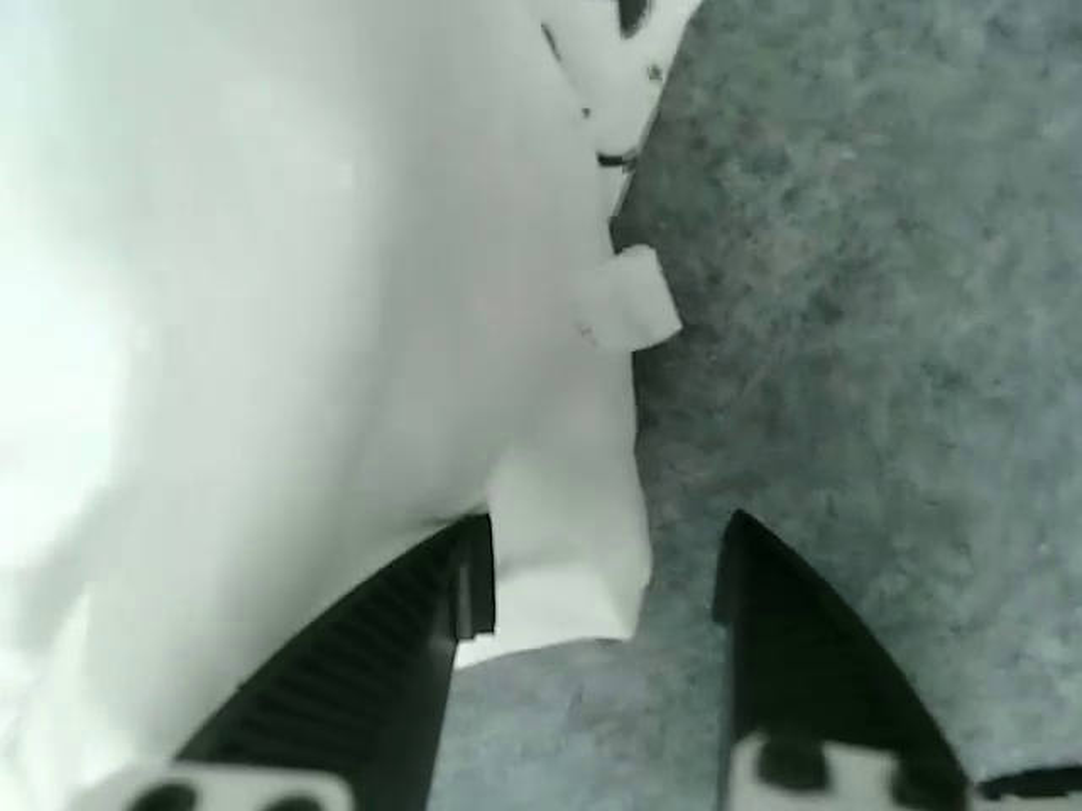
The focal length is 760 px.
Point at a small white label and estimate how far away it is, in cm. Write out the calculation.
Position in the image: (628, 306)
Edges: (578, 320), (668, 287)
Span in the image = sqrt((668 - 578)^2 + (320 - 287)^2) = 96 px
Real span: about 1.8 cm
Distance from the camera = focal length * real span / span in the image = 760 * 1.8 / 96 = 14.2 cm
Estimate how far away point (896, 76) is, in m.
0.118
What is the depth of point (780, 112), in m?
0.120
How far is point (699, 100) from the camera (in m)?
0.120
